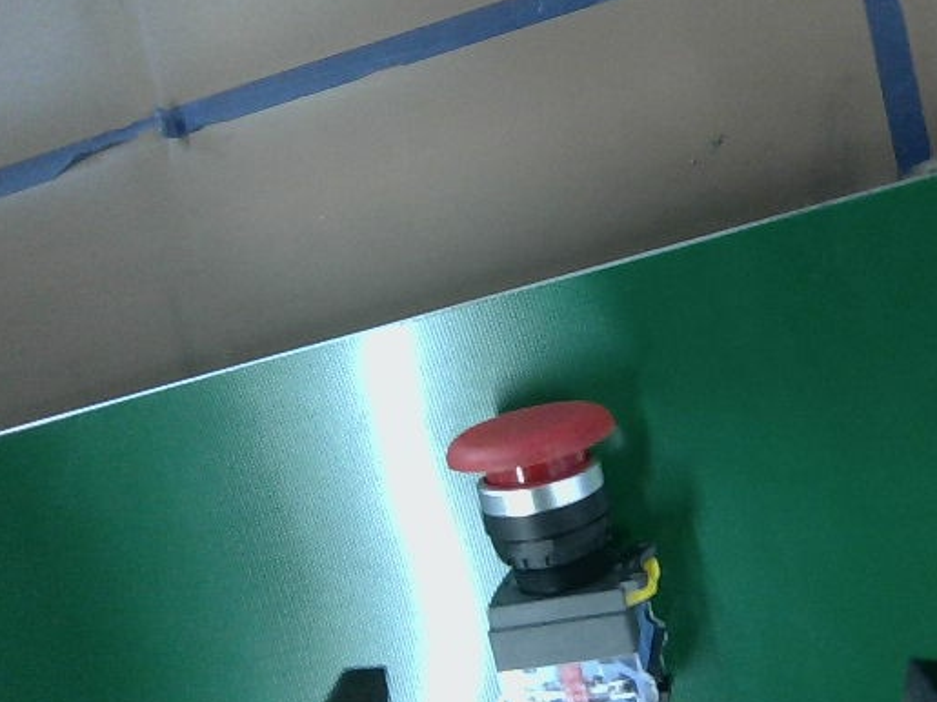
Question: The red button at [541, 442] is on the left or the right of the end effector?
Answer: Should be left.

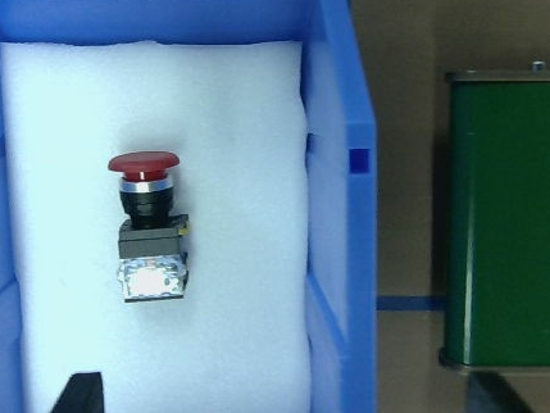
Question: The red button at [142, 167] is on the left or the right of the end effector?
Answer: Should be left.

